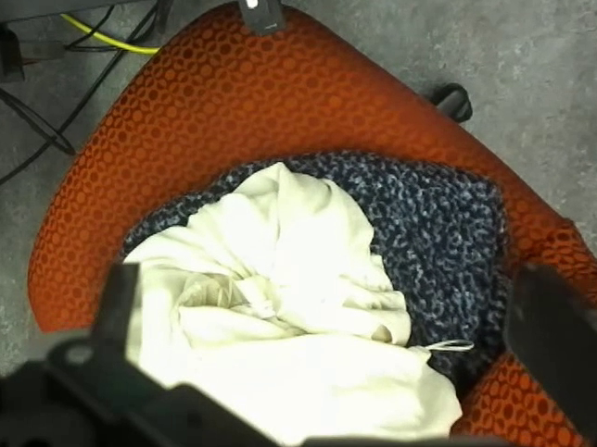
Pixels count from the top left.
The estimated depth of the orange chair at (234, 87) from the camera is 28in.
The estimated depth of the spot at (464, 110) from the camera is 46in.
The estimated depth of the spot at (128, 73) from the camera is 47in.
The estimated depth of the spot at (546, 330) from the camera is 6in.
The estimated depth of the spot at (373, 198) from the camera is 25in.
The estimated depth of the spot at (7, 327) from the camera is 52in.
